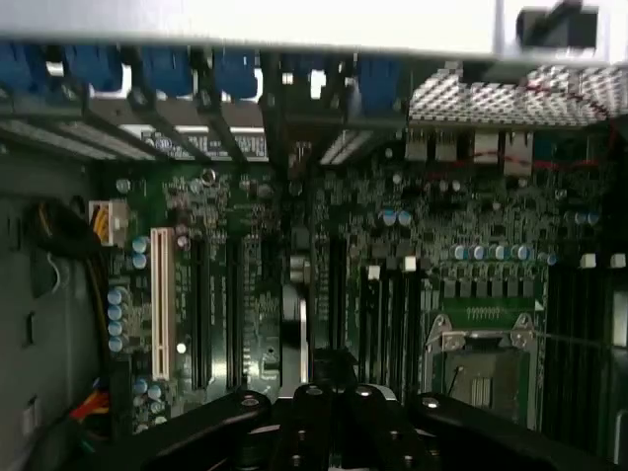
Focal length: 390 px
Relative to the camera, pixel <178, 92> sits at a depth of 116 millimeters.
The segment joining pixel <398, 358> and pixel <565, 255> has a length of 128 millimeters.
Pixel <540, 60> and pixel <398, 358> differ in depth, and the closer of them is pixel <540, 60>.
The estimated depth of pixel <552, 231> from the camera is 251 millimeters.
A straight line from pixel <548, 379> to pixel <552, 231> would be 98 millimeters long.
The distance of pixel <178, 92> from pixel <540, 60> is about 97 millimeters.
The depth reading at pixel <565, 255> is 250 millimeters.
